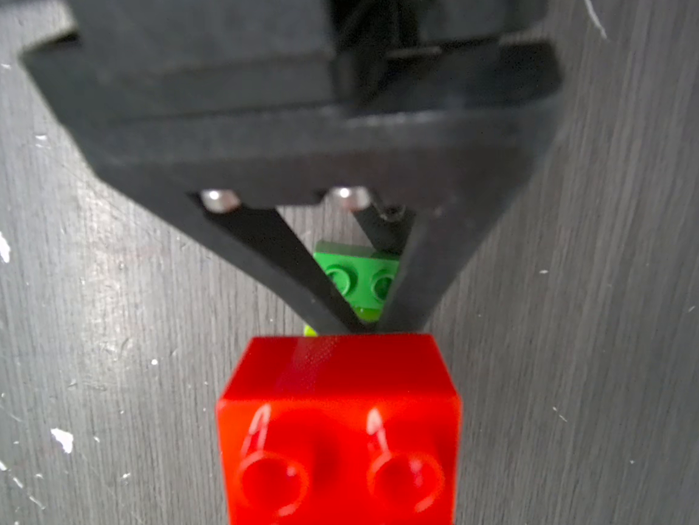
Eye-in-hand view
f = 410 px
Q1. In the wrist view, how should the gripper be shifted to sit in line with the red brick at [337, 458] in centimeters? Answer in JSON. Use signs: + is right and down.
A1. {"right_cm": -0.4, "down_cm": -4.1}

Q2. What is the distance between the camera and the red brick at [337, 458] in centimeters? Answer in JSON.
A2. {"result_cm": 5.8}

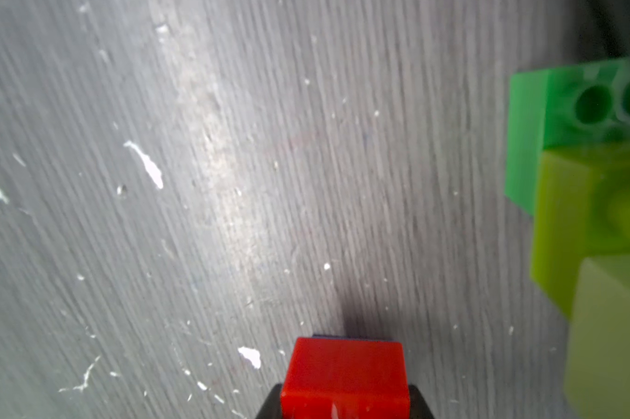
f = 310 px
Q3. In the wrist view, how should the gripper be shifted to sit in line with the red brick at [349, 360] in centimeters? Answer in JSON. Use signs: + is right and down.
A3. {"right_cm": -0.3, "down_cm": -1.6}

Q4. What is the distance between the camera and the red brick at [349, 360] in centimeters? Answer in JSON.
A4. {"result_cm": 8.8}

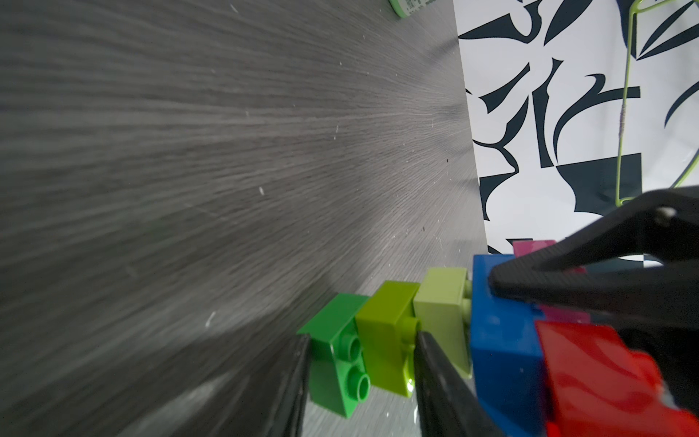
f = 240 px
Q5. What is the distance between the camera and the green brick at [332, 363] in centimeters? Answer in JSON.
A5. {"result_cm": 8.0}

